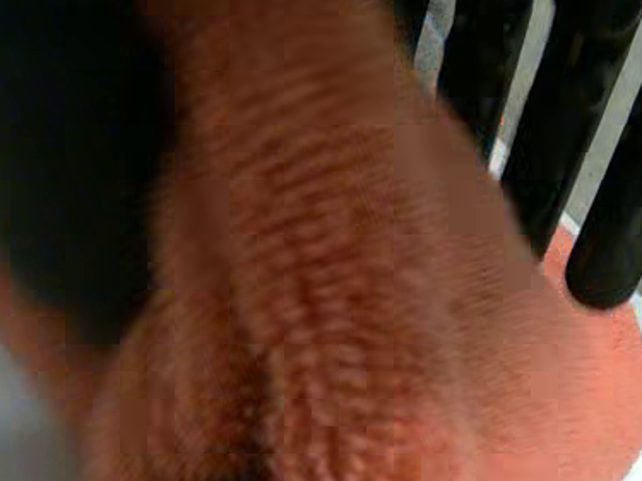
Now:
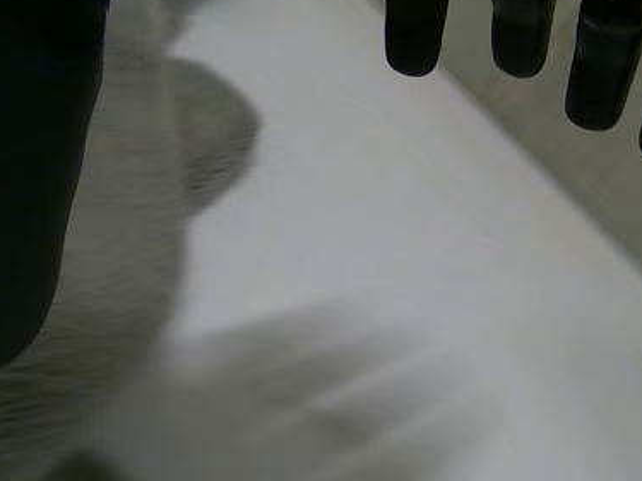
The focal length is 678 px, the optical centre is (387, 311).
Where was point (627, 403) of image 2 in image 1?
out of view
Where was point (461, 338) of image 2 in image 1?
out of view
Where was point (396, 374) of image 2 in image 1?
out of view
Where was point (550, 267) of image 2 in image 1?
out of view
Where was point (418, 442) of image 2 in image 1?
out of view
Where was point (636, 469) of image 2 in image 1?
out of view
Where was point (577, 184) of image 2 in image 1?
out of view
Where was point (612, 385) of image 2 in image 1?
out of view
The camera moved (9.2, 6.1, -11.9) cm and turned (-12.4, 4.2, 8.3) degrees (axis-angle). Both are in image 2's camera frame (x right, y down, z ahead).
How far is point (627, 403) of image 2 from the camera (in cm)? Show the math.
Same point in image 1: out of view, so can't triangulate
Depth by eye: about 41.2 cm
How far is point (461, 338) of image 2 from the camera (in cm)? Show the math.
Same point in image 1: out of view, so can't triangulate
Depth by eye: about 34.3 cm
